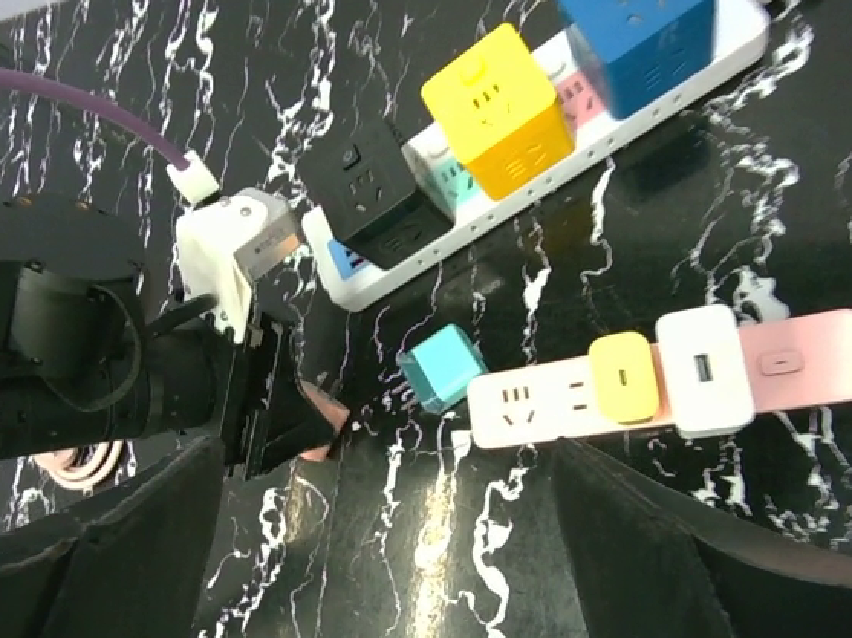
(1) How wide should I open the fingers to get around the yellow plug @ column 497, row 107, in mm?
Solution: Somewhere near 60 millimetres.
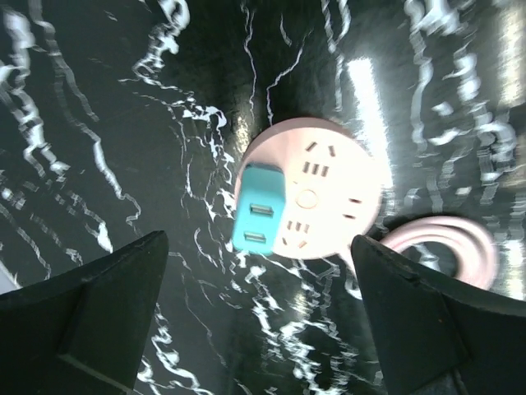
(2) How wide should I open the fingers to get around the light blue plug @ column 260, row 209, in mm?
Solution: Somewhere near 25 millimetres.
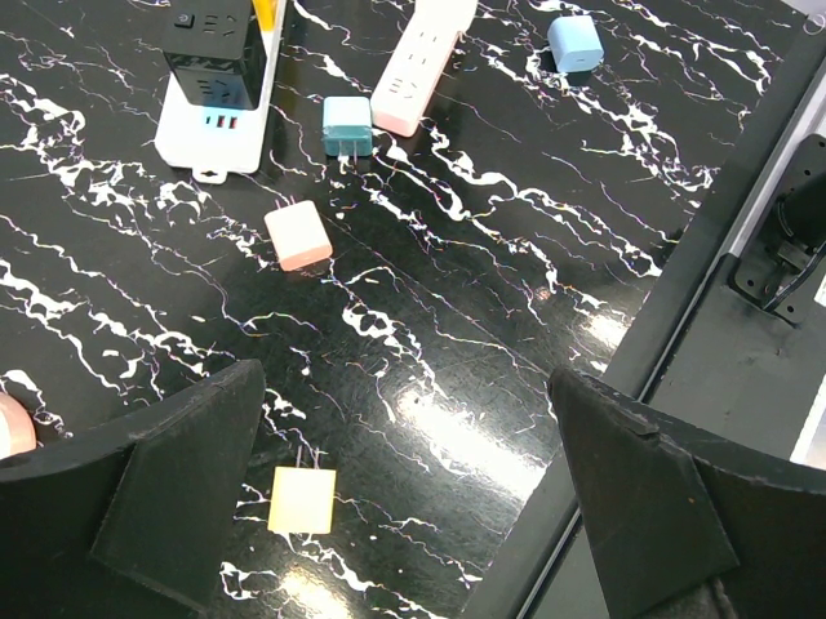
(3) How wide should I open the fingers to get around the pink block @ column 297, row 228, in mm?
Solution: Somewhere near 40 millimetres.
